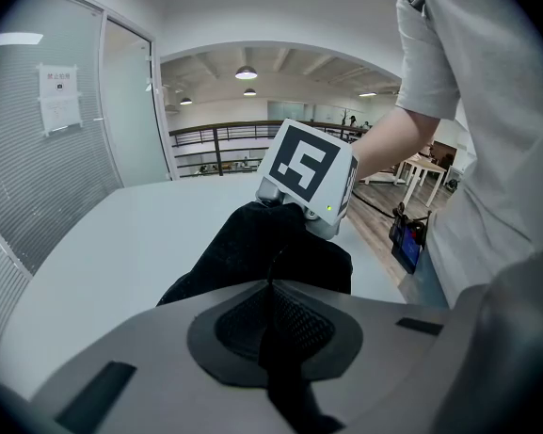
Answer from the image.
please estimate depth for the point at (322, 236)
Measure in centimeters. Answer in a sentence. From where the picture was taken, the point at (322, 236) is about 14.8 cm away.
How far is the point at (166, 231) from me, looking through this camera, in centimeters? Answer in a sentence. The point at (166, 231) is at a depth of 30.1 cm.
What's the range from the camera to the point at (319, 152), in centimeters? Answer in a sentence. Seen from the camera, the point at (319, 152) lies at a depth of 11.0 cm.
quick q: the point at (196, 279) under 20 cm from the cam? yes
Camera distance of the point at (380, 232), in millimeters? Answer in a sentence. The depth of the point at (380, 232) is 1417 mm.
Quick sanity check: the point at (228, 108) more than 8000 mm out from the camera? no
